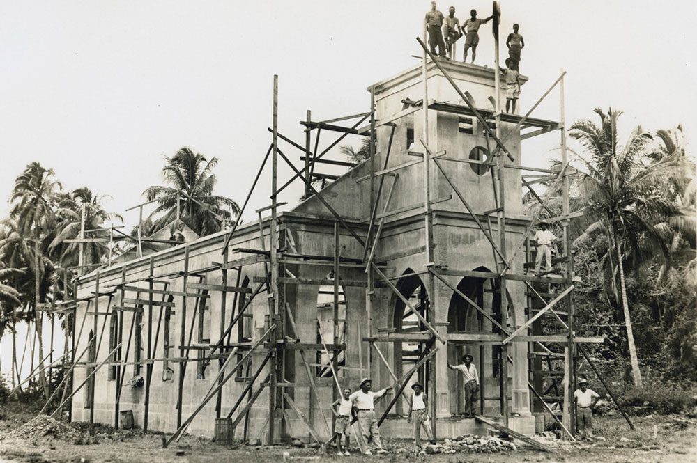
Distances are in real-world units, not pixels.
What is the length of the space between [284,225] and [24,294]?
33.1 metres

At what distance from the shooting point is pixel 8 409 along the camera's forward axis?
4353cm

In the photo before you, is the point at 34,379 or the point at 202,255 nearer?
the point at 202,255

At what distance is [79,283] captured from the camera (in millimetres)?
38844

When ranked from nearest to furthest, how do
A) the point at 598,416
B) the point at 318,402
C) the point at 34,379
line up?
the point at 318,402
the point at 598,416
the point at 34,379

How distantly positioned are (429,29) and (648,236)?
16.6m

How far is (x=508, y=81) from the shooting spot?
25625 millimetres

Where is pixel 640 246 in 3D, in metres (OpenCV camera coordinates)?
(12.19, 0.61, 37.81)

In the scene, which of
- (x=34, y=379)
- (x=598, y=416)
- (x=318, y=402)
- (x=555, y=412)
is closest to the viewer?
(x=318, y=402)

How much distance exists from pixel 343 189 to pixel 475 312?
5.32 m

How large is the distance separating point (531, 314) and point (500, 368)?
6.98ft

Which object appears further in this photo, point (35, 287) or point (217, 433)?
point (35, 287)

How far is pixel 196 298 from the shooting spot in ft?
89.8

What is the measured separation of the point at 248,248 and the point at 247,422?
16.2ft

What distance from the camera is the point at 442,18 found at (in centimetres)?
2545

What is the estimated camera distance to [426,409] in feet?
68.1

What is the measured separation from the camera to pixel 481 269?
2436 centimetres

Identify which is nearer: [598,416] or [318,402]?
[318,402]

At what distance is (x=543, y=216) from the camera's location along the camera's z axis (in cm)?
3925

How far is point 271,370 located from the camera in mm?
22125

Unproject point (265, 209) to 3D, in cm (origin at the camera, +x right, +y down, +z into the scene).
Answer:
(-215, -58, 2339)

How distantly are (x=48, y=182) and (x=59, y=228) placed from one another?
425 centimetres

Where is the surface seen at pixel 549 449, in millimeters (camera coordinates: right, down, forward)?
(4503, 4885, 20312)
